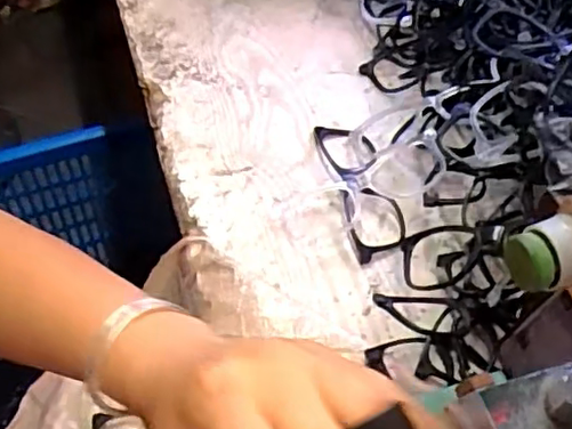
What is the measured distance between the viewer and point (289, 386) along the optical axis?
240 millimetres

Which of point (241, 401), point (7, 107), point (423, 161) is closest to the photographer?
point (241, 401)

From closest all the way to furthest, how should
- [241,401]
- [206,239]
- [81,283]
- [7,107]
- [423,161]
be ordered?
[241,401], [81,283], [206,239], [423,161], [7,107]

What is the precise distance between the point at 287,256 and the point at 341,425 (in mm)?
297

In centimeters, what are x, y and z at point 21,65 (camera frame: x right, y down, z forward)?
(-57.1, -32.1, 150.6)

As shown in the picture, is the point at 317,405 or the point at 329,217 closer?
the point at 317,405

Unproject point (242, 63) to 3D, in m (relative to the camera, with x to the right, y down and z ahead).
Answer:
(-0.040, -0.139, 0.642)

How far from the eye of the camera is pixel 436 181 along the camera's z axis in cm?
54.5

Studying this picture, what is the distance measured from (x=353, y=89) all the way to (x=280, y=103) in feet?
0.22

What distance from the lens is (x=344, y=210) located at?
0.55 metres

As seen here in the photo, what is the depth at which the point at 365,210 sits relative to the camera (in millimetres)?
559

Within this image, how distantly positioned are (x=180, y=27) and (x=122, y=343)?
16.53 inches

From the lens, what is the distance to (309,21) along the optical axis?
0.67 metres

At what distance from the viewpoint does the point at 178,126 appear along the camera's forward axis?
1.957 ft

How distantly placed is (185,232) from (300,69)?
0.20m

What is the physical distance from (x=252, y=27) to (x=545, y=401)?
48.9cm

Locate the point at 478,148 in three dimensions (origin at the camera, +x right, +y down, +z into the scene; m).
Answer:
(0.141, -0.048, 0.508)

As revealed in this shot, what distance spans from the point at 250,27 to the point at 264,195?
198 millimetres

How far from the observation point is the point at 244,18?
2.210 ft

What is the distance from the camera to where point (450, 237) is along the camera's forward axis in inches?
21.01

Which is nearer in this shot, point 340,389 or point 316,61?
point 340,389

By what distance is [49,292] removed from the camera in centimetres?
34.8

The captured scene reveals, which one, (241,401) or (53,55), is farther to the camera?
(53,55)
